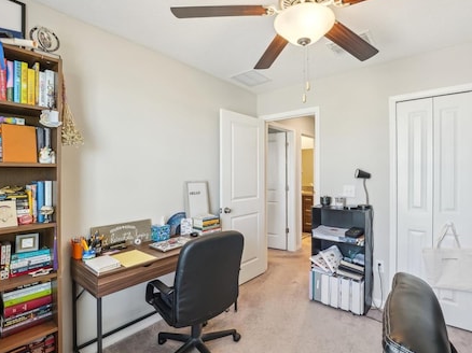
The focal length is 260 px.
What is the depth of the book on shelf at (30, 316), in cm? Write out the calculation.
Endpoints: (0, 326), (54, 310)
Real size ≈ 32.5 cm
Size in the image = √((54 − 0)² + (326 − 310)²) = 56 px
Depth = focal length × real size ÷ size in the image = 260 × 32.5 ÷ 56 = 150.9 cm
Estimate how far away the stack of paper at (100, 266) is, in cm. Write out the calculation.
Endpoints: (88, 268), (118, 260)
Real size ≈ 20.1 cm
Size in the image = √((118 − 88)² + (268 − 260)²) = 31 px
Depth = focal length × real size ÷ size in the image = 260 × 20.1 ÷ 31 = 168.6 cm
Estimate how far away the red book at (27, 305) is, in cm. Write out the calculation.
Endpoints: (3, 313), (52, 298)
Real size ≈ 30.2 cm
Size in the image = √((52 − 3)² + (313 − 298)²) = 51 px
Depth = focal length × real size ÷ size in the image = 260 × 30.2 ÷ 51 = 154.0 cm
